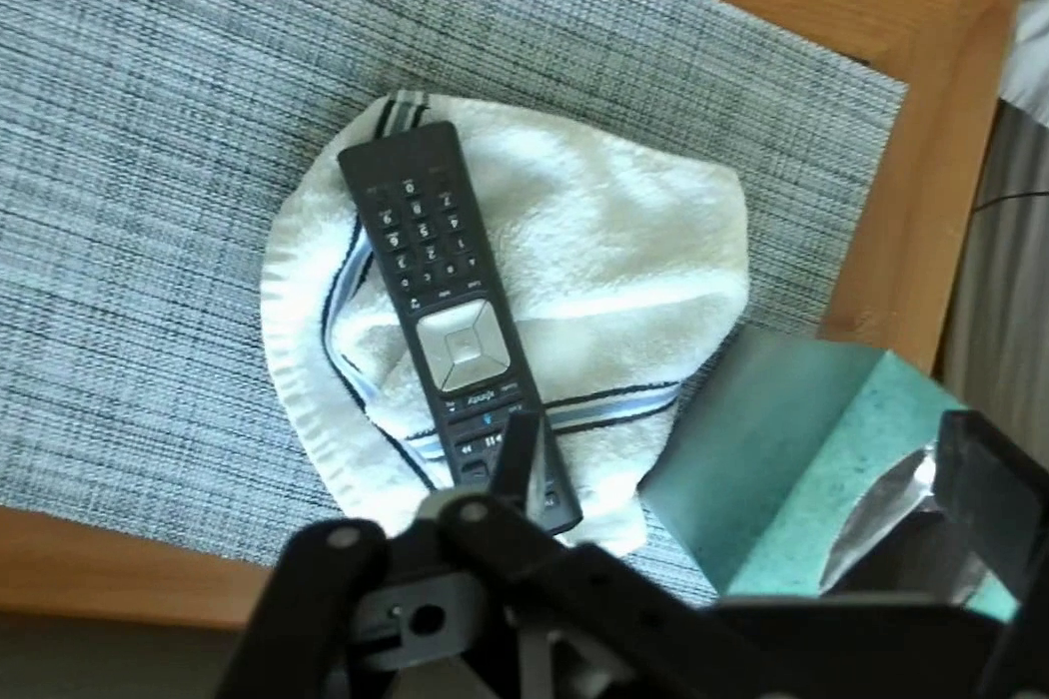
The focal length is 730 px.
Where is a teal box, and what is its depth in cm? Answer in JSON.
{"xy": [811, 410], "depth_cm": 26.7}
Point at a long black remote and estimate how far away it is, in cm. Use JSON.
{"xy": [407, 168], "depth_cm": 30.4}
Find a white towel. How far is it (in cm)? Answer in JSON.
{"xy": [615, 218], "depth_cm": 33.3}
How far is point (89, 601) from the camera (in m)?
0.340
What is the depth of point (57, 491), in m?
0.330
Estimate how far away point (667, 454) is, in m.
0.359
